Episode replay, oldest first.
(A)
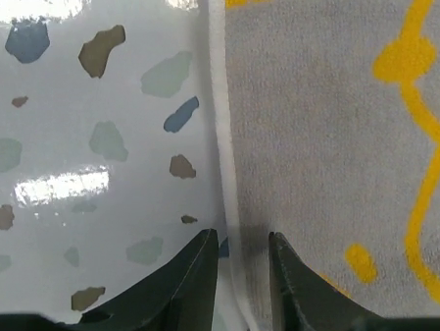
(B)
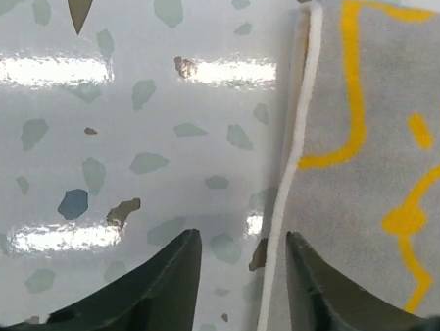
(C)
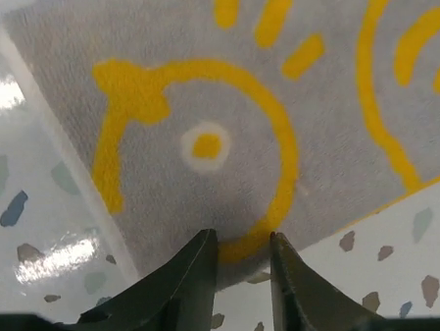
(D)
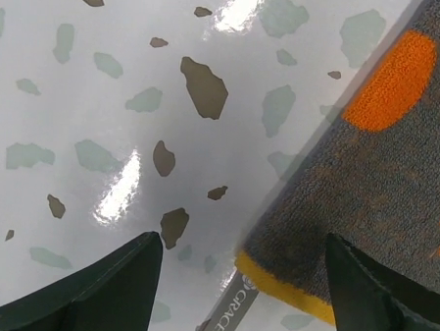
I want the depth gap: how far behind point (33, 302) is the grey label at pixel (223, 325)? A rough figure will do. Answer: 9 cm
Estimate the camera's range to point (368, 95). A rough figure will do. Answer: 14 cm
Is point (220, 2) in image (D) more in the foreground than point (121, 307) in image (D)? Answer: nope
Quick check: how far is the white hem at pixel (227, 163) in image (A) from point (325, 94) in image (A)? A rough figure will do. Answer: 5 cm
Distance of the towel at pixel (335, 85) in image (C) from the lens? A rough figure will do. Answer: 16 cm
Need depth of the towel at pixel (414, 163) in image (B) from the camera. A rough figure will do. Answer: 20 cm
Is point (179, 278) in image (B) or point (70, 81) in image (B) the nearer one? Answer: point (179, 278) in image (B)
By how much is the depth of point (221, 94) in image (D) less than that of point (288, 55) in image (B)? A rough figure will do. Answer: 4 cm
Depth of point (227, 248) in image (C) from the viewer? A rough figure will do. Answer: 17 cm
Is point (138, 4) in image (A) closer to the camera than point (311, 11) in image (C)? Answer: yep
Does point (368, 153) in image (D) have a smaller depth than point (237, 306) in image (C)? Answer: yep
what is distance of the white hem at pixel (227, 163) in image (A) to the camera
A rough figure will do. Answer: 15 cm
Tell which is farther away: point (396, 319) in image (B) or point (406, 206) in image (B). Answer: point (406, 206) in image (B)
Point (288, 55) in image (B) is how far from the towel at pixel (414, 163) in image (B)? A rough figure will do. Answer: 9 cm
